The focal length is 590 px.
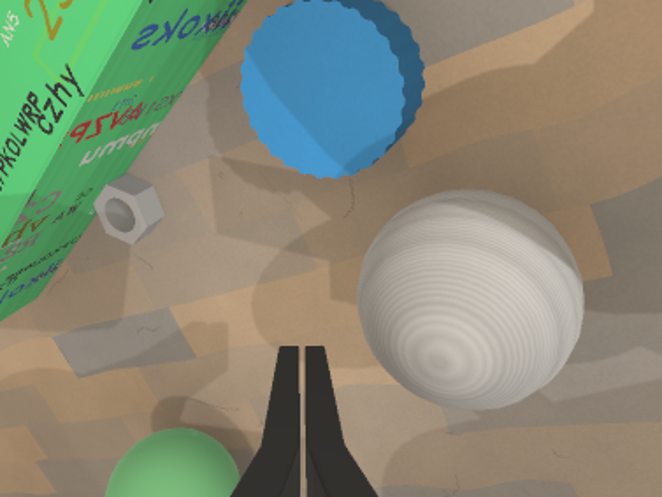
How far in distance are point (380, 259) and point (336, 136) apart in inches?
1.11

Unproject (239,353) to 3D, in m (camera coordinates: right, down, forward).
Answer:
(-0.028, 0.032, 0.181)

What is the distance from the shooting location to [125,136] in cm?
14.0

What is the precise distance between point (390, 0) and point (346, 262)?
2.49 inches

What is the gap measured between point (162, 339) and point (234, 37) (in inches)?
4.05

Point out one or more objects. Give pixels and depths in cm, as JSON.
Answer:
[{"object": "cap", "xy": [332, 83], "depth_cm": 11.4}, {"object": "nut", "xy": [122, 215], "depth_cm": 17.0}, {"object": "ball", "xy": [469, 299], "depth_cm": 9.6}]

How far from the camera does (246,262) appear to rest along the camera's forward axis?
163 millimetres

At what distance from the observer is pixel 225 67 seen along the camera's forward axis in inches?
5.47

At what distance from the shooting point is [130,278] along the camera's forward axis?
0.18 metres

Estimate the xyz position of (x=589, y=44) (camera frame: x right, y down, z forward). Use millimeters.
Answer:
(48, -38, 108)

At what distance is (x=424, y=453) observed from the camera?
16.9cm

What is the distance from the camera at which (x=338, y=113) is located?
117 mm

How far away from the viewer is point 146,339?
7.68 inches

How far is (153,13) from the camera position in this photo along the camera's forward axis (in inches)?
3.94
